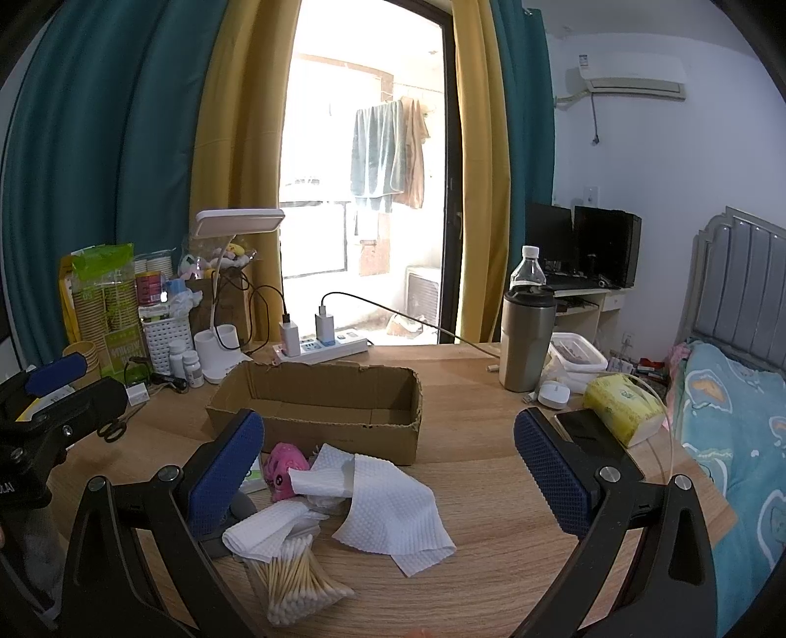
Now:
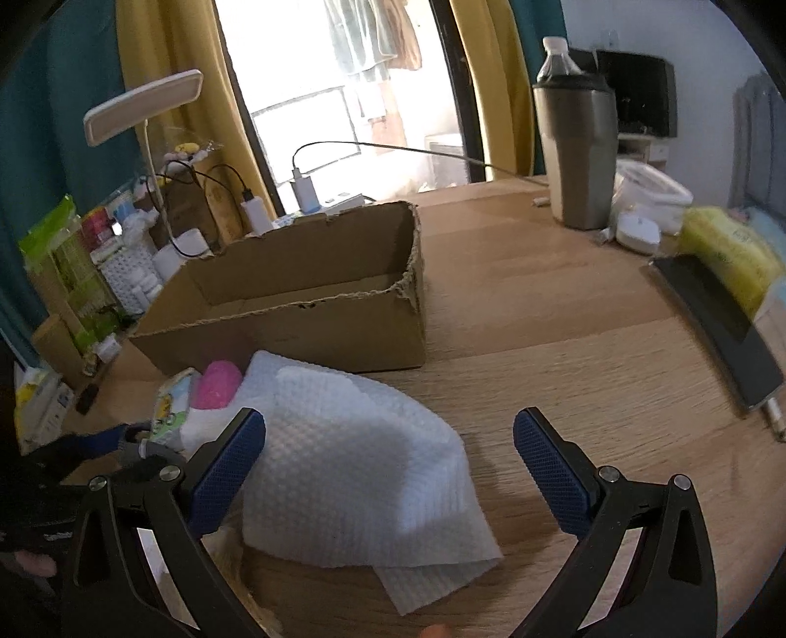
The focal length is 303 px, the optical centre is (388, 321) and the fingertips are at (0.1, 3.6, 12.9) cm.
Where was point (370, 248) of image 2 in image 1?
[384, 392]
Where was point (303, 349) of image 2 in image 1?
[353, 447]
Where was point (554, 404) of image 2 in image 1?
[481, 488]
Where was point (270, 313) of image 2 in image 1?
[342, 426]
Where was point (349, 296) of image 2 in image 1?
[390, 426]
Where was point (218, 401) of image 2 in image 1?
[299, 467]
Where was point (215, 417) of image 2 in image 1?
[310, 475]
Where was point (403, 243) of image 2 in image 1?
[403, 393]
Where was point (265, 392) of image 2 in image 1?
[333, 466]
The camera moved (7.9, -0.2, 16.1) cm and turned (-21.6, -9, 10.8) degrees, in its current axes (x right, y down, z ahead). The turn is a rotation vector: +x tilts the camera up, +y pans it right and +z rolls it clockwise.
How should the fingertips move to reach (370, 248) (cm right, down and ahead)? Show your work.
In image 1: (384, 392)
Lens distortion: small
With the camera's turn undone = (384, 392) rotated by (21.6, 9, -10.8) degrees = (434, 272)
Parallax in x = 434 − 370 = 64 px
Pixels from centre = 434 − 388 = 46 px
Depth = (focal length × move right − pixels from centre × move ahead) / parallax = (303 × 7.9 − 46 × 16.1) / 64 = (2393.7 − 740.6) / 64 = 1653.1 / 64 = 25.8 cm
Right of the camera ≈ -1.6 cm
Down from the camera ≈ -6.4 cm
From the fingertips = (right, down, depth) − fingertips = (-1.6, -6.4, 25.8) − (0.1, 3.6, 12.9) = (-1.7, -10.0, 12.9) cm
Would closing now pinch that exact spot? no
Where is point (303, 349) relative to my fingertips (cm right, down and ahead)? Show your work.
In image 1: (353, 447)
Lens distortion: small
With the camera's turn undone = (353, 447) rotated by (21.6, 9, -10.8) degrees = (414, 326)
Parallax in x = 414 − 303 = 111 px
Pixels from centre = 414 − 388 = 26 px
Depth = (focal length × move right − pixels from centre × move ahead) / parallax = (303 × 7.9 − 26 × 16.1) / 111 = (2393.7 − 418.6) / 111 = 1975.1 / 111 = 17.8 cm
Right of the camera ≈ -5.1 cm
Down from the camera ≈ 1.7 cm
From the fingertips = (right, down, depth) − fingertips = (-5.1, 1.7, 17.8) − (0.1, 3.6, 12.9) = (-5.2, -1.9, 4.9) cm
Would closing now pinch that exact spot? no
